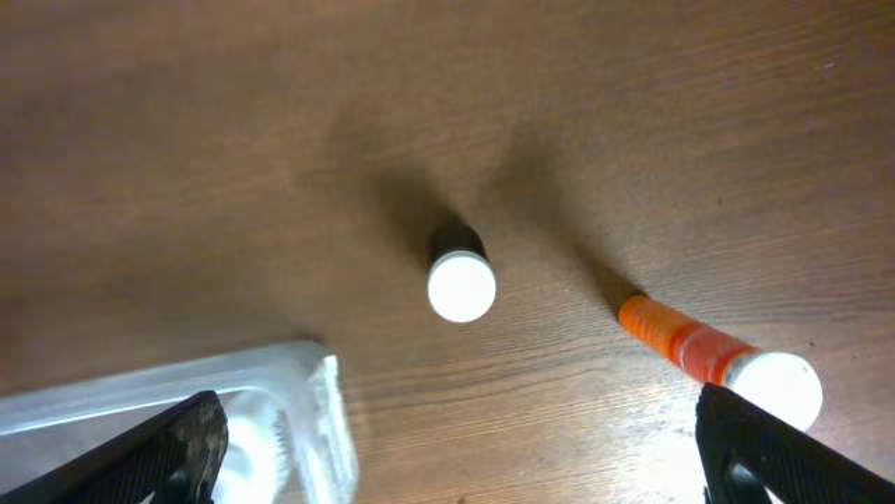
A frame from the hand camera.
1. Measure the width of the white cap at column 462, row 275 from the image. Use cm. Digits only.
2.9
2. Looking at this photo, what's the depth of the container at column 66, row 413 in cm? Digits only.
22.6
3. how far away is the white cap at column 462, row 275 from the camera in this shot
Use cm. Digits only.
19.8
